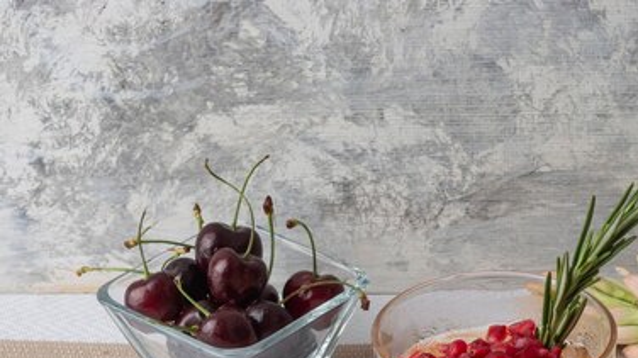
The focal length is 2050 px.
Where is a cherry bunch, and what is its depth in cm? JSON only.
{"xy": [228, 280], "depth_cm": 80.9}
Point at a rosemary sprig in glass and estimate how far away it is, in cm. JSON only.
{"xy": [587, 263], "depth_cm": 71.8}
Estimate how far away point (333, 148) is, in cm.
88.6
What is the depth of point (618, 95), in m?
0.87
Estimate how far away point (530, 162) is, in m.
0.89
